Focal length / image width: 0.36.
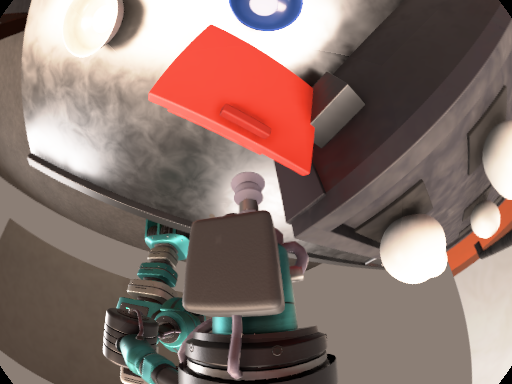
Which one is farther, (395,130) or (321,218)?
(321,218)

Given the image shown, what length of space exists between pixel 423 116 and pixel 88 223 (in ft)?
11.520

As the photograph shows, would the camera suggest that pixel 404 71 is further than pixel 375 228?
No

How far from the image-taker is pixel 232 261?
55mm

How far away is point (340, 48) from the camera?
9.20 inches

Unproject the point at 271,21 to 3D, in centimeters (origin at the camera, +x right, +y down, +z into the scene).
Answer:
(2.3, -25.6, 19.7)

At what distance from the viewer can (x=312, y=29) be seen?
213mm

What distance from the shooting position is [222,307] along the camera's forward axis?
0.046m

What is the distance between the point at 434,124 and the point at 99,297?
6.410 meters

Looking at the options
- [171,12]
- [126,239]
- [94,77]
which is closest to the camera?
[171,12]

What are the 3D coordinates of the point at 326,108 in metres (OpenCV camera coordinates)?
(0.085, -0.101, 0.199)

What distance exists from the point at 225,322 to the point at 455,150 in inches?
12.78

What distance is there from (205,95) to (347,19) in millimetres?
289

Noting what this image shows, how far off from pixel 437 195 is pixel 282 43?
0.377 meters

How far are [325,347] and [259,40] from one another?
1.157ft

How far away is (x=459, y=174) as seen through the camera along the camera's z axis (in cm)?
18.5

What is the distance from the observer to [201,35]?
6.00 inches

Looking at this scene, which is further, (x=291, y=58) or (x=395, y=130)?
(x=291, y=58)

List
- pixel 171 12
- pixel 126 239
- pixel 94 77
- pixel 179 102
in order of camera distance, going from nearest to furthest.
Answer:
pixel 179 102, pixel 171 12, pixel 94 77, pixel 126 239

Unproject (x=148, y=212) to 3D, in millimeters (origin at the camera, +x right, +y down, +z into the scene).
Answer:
(-327, 62, 500)

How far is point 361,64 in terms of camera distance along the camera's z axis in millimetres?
211

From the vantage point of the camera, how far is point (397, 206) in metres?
0.217

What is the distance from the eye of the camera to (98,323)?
9.400 feet
